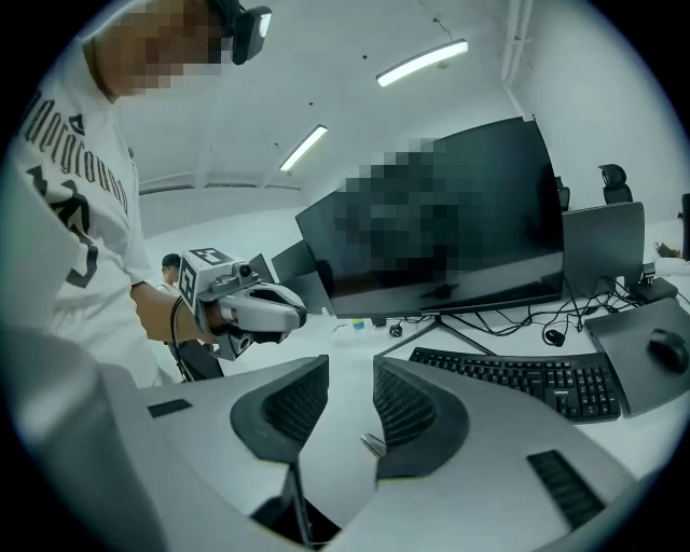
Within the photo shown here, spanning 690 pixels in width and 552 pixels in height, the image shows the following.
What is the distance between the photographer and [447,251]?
302 millimetres

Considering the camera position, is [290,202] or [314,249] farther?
[290,202]

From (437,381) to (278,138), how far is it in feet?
12.562

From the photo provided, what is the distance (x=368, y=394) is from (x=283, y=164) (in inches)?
135.61

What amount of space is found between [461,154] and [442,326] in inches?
17.30

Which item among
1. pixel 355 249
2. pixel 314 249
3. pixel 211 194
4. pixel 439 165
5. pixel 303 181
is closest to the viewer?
pixel 439 165

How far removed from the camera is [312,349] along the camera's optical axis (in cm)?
60.9

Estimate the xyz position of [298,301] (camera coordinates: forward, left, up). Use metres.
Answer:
(0.199, 0.062, -0.031)

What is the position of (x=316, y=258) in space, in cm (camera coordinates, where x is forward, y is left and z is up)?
(50.2, 9.6, 5.9)

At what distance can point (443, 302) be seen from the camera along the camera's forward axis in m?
0.345

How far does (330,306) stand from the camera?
0.868 metres

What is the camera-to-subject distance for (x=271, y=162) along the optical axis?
304.7 centimetres

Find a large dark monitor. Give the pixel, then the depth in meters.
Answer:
(454,237), 0.286 meters

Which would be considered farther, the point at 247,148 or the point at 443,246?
the point at 247,148

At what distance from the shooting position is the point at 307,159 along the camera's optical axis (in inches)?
134.55

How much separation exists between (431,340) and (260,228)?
3.900 meters

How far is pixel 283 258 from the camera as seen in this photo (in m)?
1.228

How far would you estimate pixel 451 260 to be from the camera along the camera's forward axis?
12.02 inches
